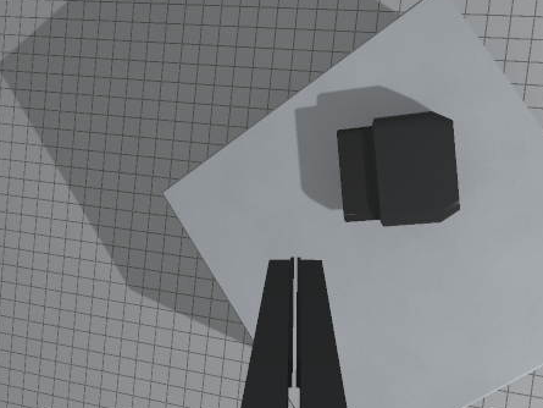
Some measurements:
1. Guess how far the box at (424, 281) is from the lens. Measure in inches. Digits only.
7.4
2. Guess how far the plug at (399, 170) is from the lens. Measure in inches. Digits only.
7.0
3. Guess how far the spot at pixel (17, 310) is from the lens. Measure in inches. Digits only.
12.9
4. Guess how far the spot at pixel (354, 54) is from the lens. Measure in inches. Digits only.
7.7
5. Guess how far the spot at pixel (267, 34) is from the lens. Measure in inches. Digits only.
11.1
6. Guess how far the spot at pixel (276, 92) is from the lens. Measure in inches. Digits only.
11.1
7. What depth does the camera see the spot at pixel (266, 263) at? Measure in inches. Digits only.
8.1
